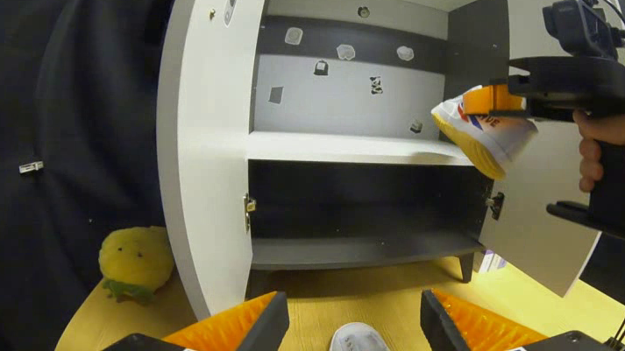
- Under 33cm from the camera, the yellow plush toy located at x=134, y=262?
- no
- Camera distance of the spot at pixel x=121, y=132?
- around 69cm
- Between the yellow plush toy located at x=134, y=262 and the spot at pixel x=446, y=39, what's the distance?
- around 94cm
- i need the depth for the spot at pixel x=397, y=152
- around 44cm
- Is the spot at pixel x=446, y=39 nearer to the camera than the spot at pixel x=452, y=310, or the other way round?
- the spot at pixel x=452, y=310
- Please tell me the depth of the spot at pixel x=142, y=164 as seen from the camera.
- around 73cm
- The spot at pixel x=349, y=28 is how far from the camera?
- around 59cm
